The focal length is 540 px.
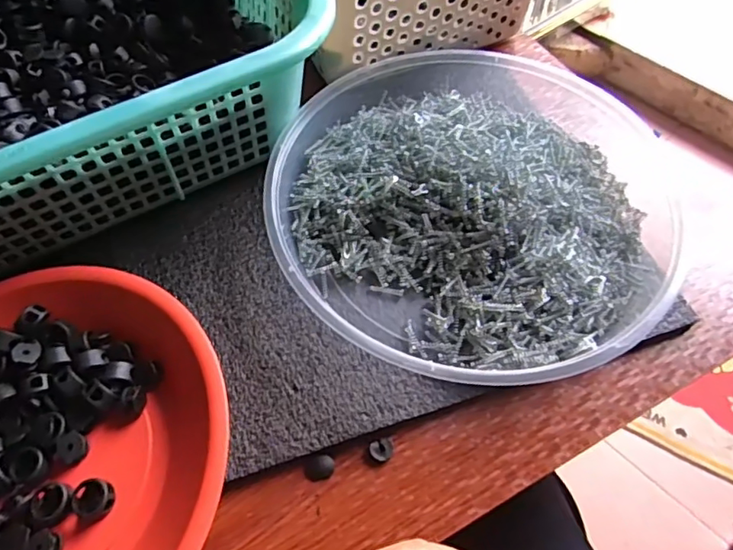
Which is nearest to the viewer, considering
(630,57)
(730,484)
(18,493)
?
(18,493)

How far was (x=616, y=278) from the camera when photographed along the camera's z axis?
31.2 centimetres

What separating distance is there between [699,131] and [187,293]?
3.562 feet

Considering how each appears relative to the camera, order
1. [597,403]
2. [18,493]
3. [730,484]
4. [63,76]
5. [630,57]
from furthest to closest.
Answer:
[630,57]
[730,484]
[63,76]
[597,403]
[18,493]

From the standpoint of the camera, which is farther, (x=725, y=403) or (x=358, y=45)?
(x=725, y=403)

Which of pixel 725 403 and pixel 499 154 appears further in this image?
pixel 725 403

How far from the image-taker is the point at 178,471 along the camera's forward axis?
26.0cm

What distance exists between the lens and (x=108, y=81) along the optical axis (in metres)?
0.362

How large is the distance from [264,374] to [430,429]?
0.304ft

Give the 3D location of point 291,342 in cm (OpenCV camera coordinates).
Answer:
(-4.2, 3.7, 30.2)

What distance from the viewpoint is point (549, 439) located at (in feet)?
0.937

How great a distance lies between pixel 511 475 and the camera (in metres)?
0.277

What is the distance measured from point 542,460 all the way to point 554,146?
0.194 metres

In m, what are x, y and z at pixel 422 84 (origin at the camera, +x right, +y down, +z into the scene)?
(0.044, -0.151, 0.427)

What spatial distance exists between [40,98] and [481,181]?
11.65 inches

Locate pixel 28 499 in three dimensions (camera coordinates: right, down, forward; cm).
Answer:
(-15.8, 10.5, 25.1)

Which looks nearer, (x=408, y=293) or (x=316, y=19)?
(x=316, y=19)

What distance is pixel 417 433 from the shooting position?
0.285 m

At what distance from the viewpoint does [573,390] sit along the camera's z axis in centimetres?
30.1

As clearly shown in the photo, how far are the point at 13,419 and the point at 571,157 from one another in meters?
0.351

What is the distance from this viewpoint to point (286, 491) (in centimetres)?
27.0

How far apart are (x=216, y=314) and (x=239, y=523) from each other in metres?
0.110

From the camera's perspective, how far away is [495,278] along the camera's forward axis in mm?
308
